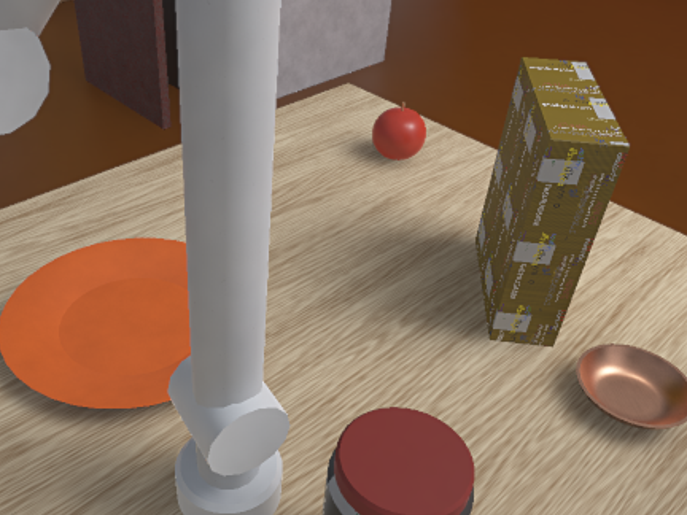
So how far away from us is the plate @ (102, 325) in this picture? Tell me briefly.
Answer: Relative to the camera, the plate @ (102, 325) sits at a depth of 628 millimetres.
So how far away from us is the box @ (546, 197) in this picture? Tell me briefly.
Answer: Relative to the camera, the box @ (546, 197) sits at a depth of 574 millimetres.
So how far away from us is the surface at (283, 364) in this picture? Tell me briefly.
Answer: Relative to the camera, the surface at (283, 364) sits at a depth of 615 millimetres.
